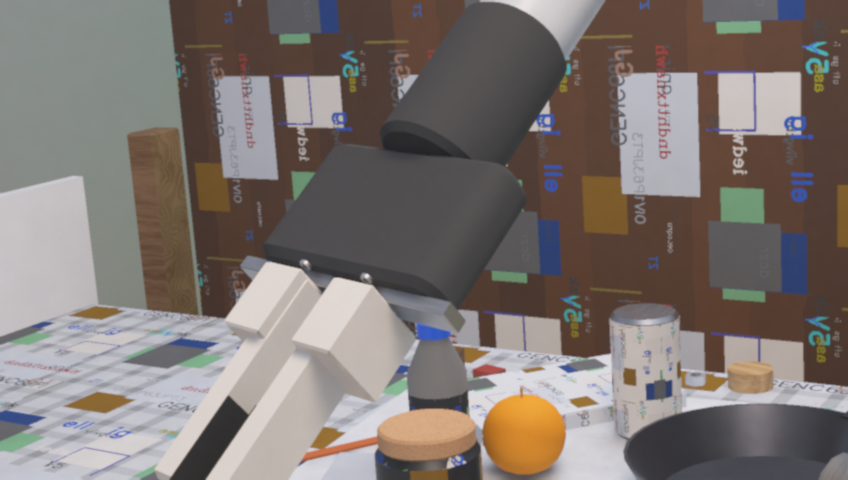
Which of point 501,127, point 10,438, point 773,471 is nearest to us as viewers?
point 501,127

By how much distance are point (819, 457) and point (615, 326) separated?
8.61 inches

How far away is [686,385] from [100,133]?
10.976 feet

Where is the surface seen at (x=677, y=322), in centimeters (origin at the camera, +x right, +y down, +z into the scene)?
(24.0, 7.8, 131.5)

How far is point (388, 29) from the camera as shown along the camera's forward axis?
1949mm

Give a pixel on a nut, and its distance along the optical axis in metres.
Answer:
(695, 379), 1.479 metres

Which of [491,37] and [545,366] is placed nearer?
[491,37]

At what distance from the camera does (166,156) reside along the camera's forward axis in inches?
114.91

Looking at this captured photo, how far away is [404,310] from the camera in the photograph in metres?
0.492

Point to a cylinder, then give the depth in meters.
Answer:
[750,377], 1.442 meters

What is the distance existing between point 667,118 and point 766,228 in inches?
7.29

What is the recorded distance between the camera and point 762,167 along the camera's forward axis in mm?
1707

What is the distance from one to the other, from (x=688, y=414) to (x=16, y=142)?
3.437 meters

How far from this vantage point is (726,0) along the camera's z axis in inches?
66.35

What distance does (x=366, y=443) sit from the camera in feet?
4.475

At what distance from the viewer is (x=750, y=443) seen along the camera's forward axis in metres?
1.270

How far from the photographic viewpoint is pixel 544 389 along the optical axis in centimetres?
145.0

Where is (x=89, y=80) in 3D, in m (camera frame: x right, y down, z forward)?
(-1.075, -0.513, 4.467)
